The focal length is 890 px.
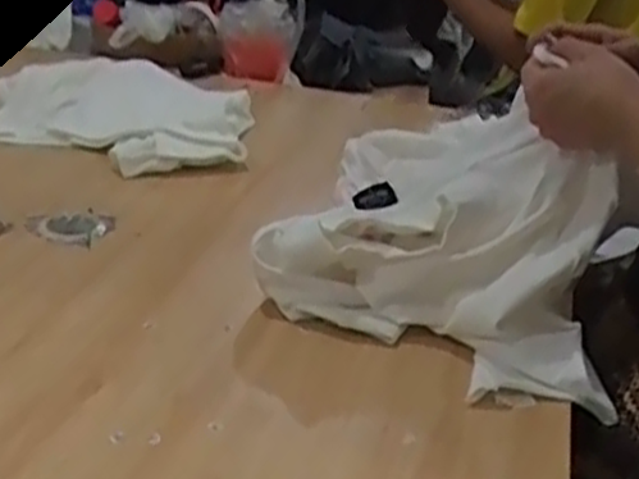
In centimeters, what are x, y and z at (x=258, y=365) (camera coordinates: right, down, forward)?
(-4.9, 10.0, 71.0)

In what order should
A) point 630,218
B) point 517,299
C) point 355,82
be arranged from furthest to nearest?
1. point 355,82
2. point 630,218
3. point 517,299

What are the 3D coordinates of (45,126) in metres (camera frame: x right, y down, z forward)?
(-0.351, -0.145, 1.132)

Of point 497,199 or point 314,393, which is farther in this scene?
point 497,199

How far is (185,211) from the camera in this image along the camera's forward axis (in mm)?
960

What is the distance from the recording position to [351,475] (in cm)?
60.2

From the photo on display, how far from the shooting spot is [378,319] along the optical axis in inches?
29.42

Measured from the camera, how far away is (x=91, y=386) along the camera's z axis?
0.66 m

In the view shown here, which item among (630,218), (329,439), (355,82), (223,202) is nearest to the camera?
(329,439)

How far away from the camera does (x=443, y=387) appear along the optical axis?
2.288 ft

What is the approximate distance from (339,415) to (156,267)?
26.9 cm

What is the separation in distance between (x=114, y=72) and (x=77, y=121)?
15.9 centimetres

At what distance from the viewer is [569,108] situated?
2.264 ft

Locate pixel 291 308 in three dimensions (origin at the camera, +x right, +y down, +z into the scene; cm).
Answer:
(-2.4, 5.9, 77.1)

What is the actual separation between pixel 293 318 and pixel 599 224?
26.3 centimetres

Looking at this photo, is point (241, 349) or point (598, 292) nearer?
point (241, 349)

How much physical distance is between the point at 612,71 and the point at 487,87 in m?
1.09

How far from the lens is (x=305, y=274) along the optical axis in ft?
2.47

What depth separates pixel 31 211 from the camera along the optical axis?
36.21 inches

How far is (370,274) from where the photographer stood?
0.76 meters

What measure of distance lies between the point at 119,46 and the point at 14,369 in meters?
0.82

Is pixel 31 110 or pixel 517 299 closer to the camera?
pixel 517 299

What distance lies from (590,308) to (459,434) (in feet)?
0.91
